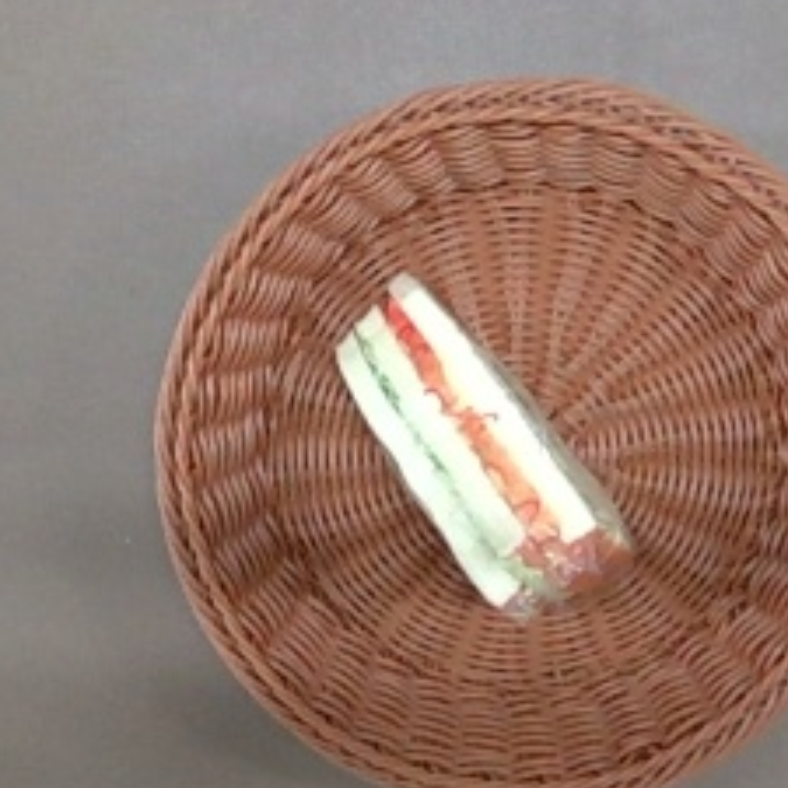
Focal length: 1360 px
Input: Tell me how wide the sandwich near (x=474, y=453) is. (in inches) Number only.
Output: 2.1
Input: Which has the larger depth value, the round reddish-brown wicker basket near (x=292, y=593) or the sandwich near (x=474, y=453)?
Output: round reddish-brown wicker basket
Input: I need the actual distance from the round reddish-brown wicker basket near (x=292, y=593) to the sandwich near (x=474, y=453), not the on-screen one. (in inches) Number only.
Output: 5.3
